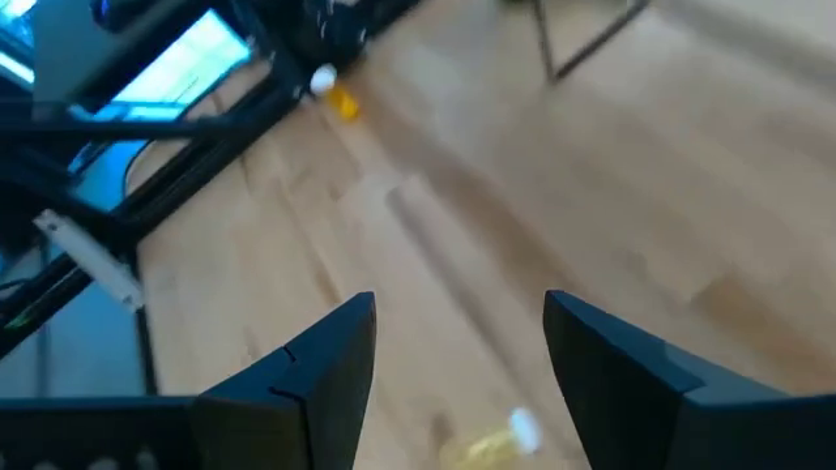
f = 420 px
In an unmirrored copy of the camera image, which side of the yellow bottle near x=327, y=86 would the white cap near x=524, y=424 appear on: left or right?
Right
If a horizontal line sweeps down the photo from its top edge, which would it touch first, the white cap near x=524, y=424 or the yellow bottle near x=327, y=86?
The yellow bottle
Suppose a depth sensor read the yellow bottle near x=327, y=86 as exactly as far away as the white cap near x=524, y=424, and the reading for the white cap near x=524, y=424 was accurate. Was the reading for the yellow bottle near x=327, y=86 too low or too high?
Too low
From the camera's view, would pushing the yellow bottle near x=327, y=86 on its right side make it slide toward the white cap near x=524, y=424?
No
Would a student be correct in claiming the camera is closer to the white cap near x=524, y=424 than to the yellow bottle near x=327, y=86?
Yes
